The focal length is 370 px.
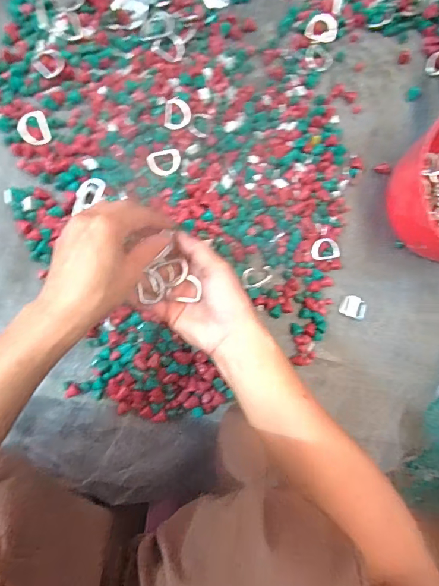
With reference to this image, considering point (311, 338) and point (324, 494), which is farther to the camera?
point (311, 338)

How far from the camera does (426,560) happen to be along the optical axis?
0.823 feet

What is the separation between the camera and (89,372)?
1.385 ft

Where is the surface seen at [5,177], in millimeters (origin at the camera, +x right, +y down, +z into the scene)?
(-238, -127, 407)

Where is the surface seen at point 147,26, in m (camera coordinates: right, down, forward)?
(-0.084, -0.309, 0.426)

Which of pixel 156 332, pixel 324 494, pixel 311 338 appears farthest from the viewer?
pixel 311 338

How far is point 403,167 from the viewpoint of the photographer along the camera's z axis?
0.431 m

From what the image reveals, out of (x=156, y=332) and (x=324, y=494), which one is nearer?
(x=324, y=494)

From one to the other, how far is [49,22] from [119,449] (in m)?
0.480

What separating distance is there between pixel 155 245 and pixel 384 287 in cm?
31.8

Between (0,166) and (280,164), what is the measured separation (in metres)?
0.321

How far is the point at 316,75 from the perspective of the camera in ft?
1.508

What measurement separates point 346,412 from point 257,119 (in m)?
0.375

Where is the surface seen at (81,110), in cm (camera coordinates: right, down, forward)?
(-16.0, -21.1, 42.5)

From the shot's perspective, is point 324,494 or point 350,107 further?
point 350,107

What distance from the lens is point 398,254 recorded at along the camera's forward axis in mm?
483

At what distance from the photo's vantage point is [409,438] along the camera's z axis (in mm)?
456

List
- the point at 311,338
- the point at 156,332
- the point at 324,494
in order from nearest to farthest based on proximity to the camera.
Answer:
the point at 324,494, the point at 156,332, the point at 311,338

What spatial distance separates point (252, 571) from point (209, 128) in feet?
1.381

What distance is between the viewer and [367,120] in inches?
18.71

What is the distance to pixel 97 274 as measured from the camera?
0.261m

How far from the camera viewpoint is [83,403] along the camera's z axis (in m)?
0.416

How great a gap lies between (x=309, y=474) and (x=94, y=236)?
23.8 cm
